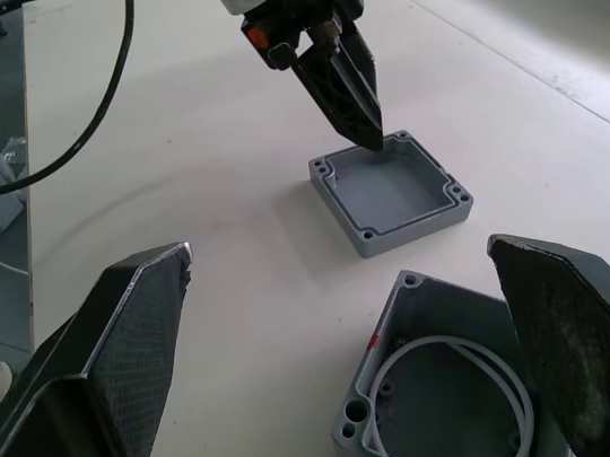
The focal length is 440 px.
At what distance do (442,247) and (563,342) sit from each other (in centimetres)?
17.5

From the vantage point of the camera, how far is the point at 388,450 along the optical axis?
17.6 cm

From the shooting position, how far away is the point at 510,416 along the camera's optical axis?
0.181 metres

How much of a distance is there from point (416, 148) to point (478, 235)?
0.070m

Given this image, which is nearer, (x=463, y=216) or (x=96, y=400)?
(x=96, y=400)

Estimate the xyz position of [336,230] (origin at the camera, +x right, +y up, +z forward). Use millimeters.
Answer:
(18, -1, 259)

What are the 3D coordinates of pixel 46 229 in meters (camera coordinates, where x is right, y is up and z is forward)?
(-0.166, -0.001, 0.280)

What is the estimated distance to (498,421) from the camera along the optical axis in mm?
180

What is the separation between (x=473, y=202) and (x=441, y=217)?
1.27 inches

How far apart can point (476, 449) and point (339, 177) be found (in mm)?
170

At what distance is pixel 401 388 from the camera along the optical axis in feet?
0.629

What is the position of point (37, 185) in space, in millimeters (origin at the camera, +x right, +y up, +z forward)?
(-189, 30, 309)

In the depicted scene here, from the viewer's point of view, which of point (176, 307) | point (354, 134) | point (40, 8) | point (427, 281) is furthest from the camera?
point (40, 8)

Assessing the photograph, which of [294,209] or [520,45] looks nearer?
[294,209]

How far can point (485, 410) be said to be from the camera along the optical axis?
184 millimetres

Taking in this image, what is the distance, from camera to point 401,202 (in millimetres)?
266

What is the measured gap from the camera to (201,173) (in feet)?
0.992

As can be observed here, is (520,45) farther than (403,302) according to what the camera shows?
Yes

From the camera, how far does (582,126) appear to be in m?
0.304

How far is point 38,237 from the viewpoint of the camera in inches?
10.89

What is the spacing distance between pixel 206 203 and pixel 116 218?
0.190 feet

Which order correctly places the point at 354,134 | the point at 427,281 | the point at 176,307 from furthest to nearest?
1. the point at 354,134
2. the point at 427,281
3. the point at 176,307

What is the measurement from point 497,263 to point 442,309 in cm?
10.0
